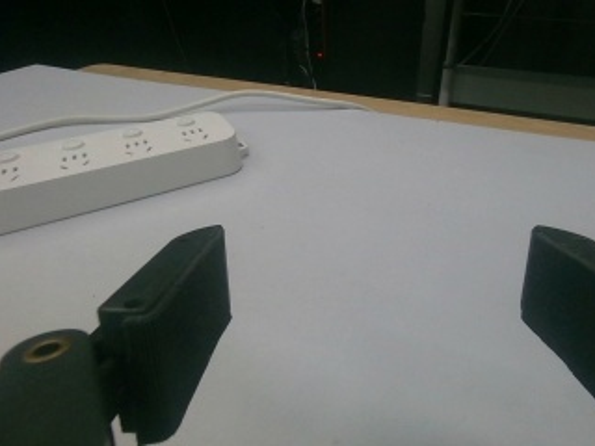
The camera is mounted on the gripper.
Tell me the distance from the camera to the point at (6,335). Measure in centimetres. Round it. 21 centimetres.
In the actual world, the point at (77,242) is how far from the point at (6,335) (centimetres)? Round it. 7 centimetres.
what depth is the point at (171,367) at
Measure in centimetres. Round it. 7 centimetres.
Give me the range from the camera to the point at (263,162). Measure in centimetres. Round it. 35 centimetres.
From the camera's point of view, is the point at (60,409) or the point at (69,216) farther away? The point at (69,216).
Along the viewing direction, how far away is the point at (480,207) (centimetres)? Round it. 28 centimetres.
